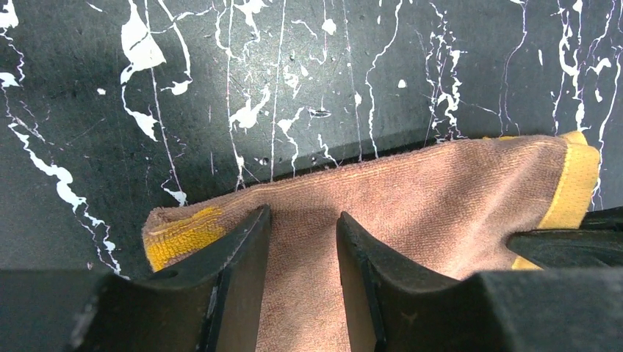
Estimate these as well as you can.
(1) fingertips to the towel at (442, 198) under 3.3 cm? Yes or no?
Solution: no
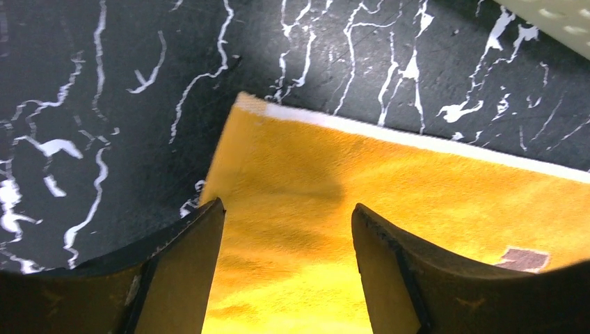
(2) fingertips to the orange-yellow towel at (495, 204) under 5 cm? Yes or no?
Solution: no
